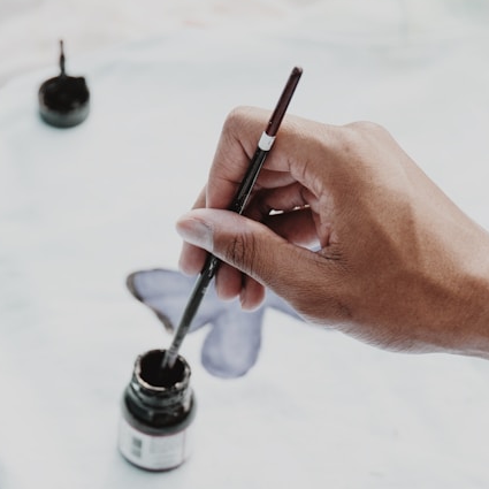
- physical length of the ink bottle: 0.061 m
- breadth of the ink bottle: 0.036 m
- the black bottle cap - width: 0.031 m
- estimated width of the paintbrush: 0.007 m
